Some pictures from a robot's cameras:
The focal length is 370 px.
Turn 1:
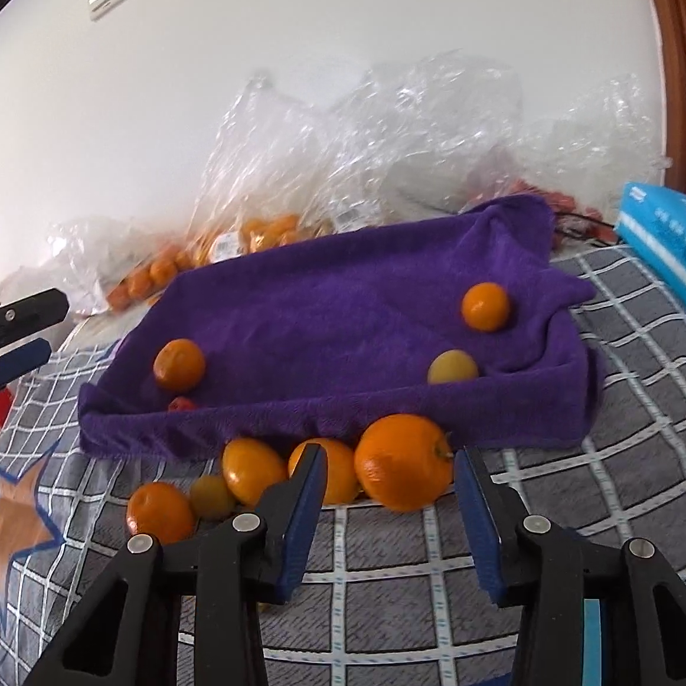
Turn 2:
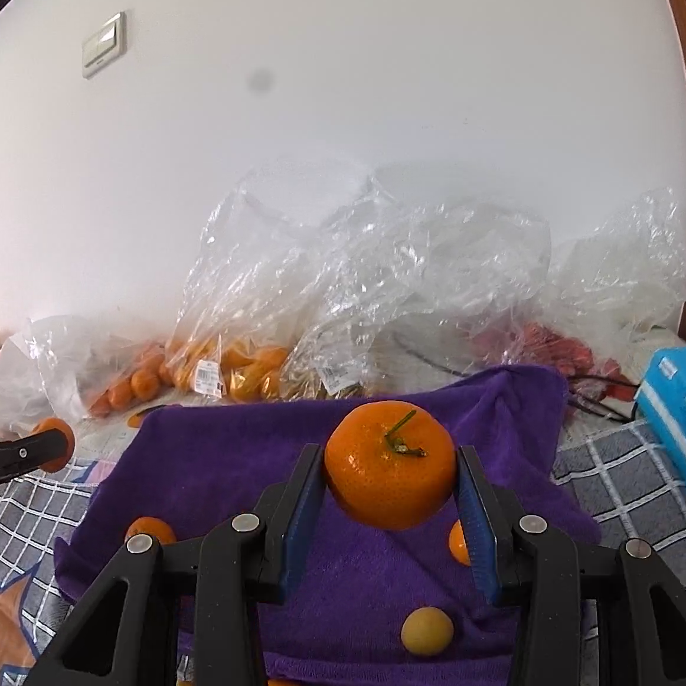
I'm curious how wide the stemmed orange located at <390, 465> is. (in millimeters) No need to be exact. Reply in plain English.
The stemmed orange located at <390, 465>: about 40 millimeters.
